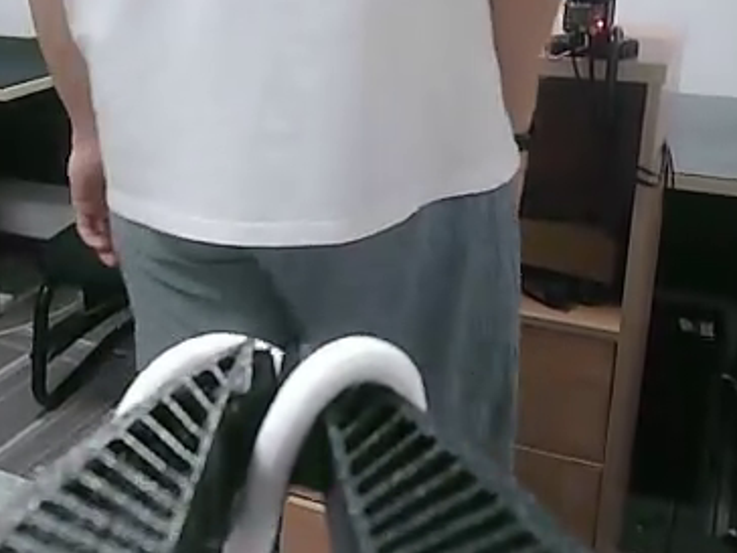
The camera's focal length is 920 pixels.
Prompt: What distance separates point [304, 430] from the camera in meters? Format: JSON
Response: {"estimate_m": 0.123}

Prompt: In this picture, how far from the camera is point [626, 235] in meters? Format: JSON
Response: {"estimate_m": 1.073}

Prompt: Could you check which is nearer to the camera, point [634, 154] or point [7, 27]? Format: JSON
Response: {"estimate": "point [634, 154]"}

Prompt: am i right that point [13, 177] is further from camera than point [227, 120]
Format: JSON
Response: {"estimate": true}

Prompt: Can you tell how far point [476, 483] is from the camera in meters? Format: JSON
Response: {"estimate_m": 0.105}

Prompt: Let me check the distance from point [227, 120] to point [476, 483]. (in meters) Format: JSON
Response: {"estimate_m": 0.530}

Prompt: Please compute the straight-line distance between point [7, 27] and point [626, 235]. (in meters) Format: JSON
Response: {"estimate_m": 1.712}

